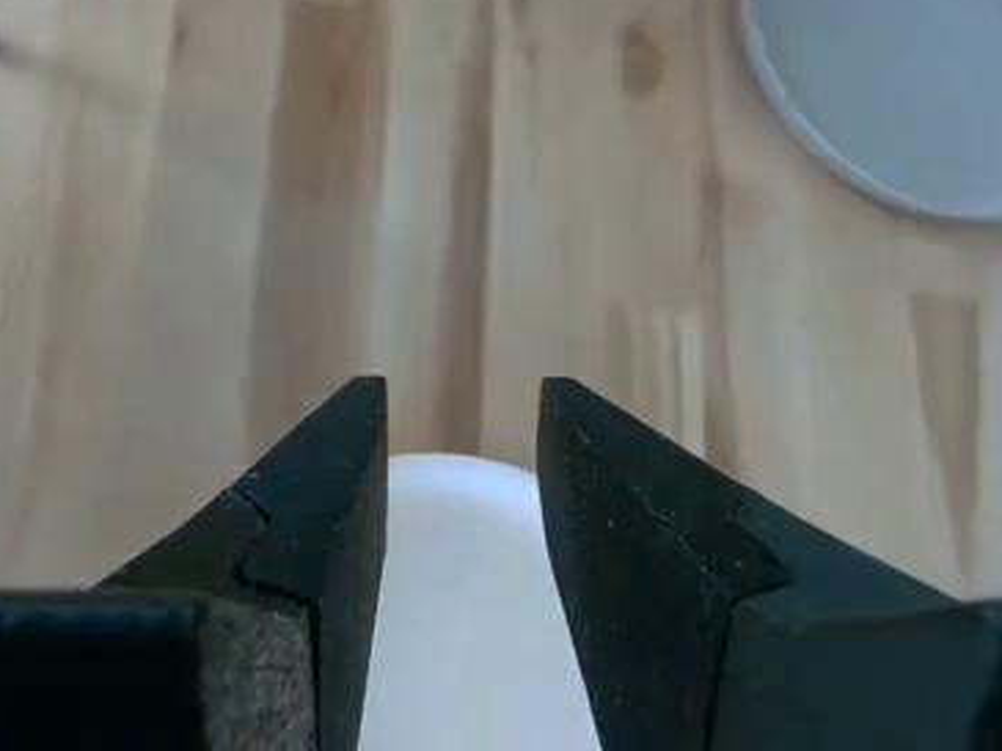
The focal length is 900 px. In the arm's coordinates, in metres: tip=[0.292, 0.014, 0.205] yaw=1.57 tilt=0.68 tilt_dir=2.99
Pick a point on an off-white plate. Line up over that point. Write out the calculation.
Off-white plate: at (934, 17)
Spot straight below the gripper: (354, 513)
Gap right in the image ≈ 0.267 m
Gap up in the image ≈ 0.220 m
Image right, in the arm's axes = (cos(yaw), sin(yaw)) = (cos(1.57), sin(1.57)) = (0.001, 1.000)
Image up, in the arm's axes = (-sin(yaw), cos(yaw)) = (-1.000, 0.001)
Move = gap right × image right + gap up × image up = 0.267 × (0.001, 1.000) + 0.220 × (-1.000, 0.001) = (-0.220, 0.267) m
Target = tip + move = (0.292, 0.014) + (-0.220, 0.267) = (0.072, 0.281) m
Distance to move = √((-0.220)² + 0.267²) = 0.346 m
Lined up before the move (within 0.02 m)? 0.346 ≥ 0.02, so no
